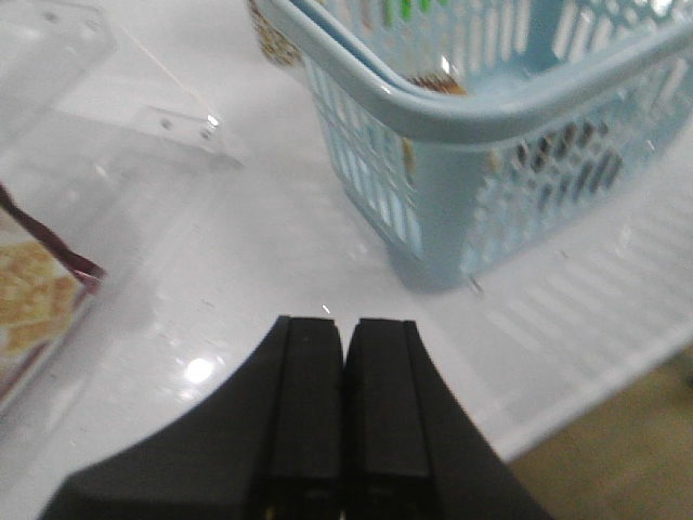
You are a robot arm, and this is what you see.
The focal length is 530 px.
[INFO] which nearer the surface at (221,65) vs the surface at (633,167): surface at (633,167)
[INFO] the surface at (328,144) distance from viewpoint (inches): 17.3
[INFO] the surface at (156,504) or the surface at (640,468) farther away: surface at (640,468)
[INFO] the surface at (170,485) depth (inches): 2.4
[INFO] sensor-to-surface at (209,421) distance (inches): 3.0
